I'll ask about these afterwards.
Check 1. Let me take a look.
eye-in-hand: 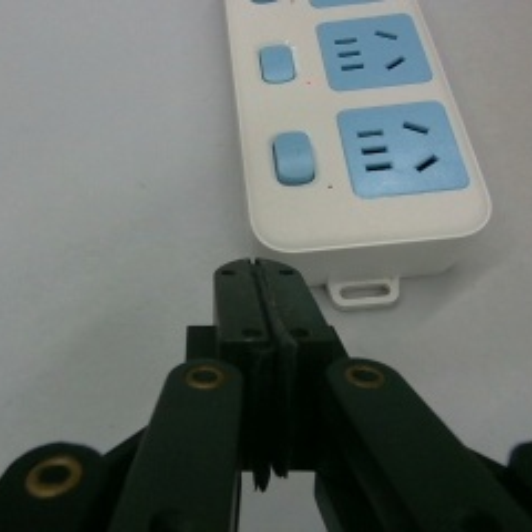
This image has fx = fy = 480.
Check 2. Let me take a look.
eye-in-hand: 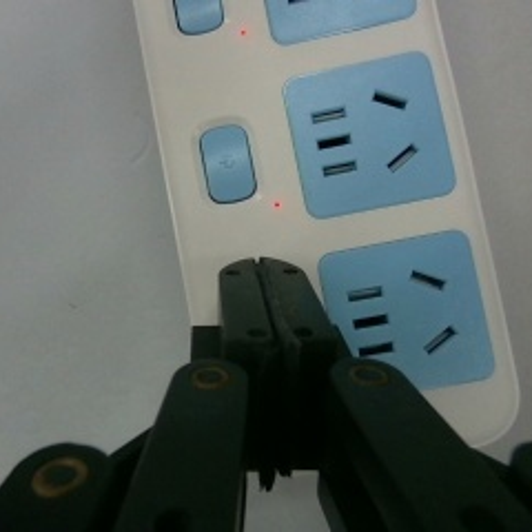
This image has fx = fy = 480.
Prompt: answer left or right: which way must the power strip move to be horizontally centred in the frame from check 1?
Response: left

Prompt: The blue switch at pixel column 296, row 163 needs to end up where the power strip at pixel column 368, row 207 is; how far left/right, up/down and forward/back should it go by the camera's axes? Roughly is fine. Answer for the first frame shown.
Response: right by 20 millimetres, down by 14 millimetres, back by 7 millimetres

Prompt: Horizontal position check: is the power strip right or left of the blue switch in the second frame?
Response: right

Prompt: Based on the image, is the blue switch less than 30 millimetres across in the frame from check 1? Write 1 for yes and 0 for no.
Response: 1

